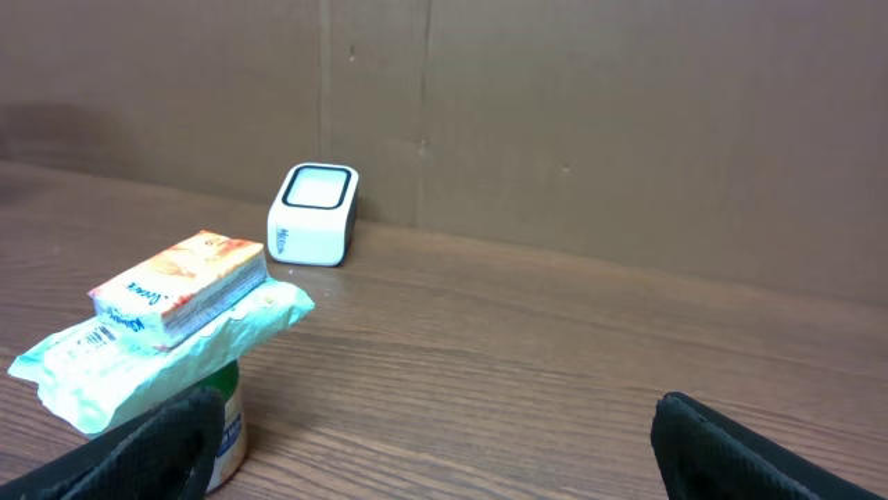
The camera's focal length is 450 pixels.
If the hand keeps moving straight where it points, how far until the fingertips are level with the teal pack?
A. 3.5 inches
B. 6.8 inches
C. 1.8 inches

A

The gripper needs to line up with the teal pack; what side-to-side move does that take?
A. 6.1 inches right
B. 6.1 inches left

B

